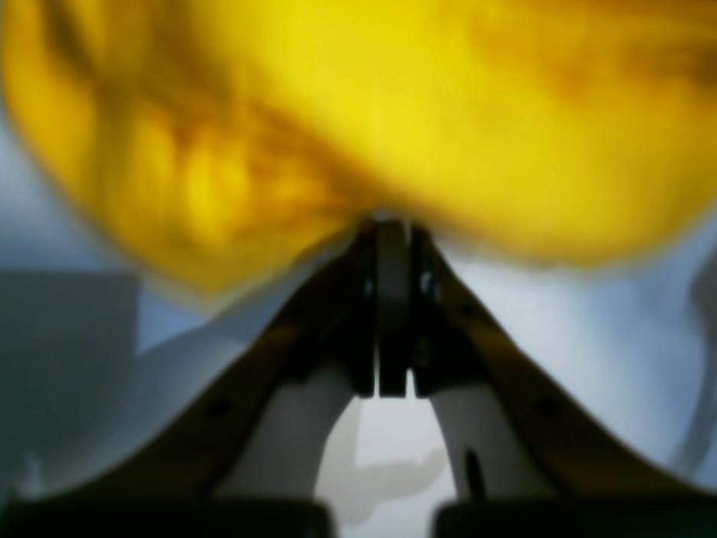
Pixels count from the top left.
[INFO] the spot at pixel (692, 471) depth estimate: 15.4cm
[INFO] nearest pick (the spot at pixel (335, 471), the spot at pixel (522, 373)): the spot at pixel (522, 373)
[INFO] distance camera to the spot at pixel (539, 412): 6.0cm
[INFO] shallower of the spot at pixel (198, 410) and the spot at pixel (385, 293): the spot at pixel (198, 410)
[INFO] the spot at pixel (471, 325) depth: 7.8cm
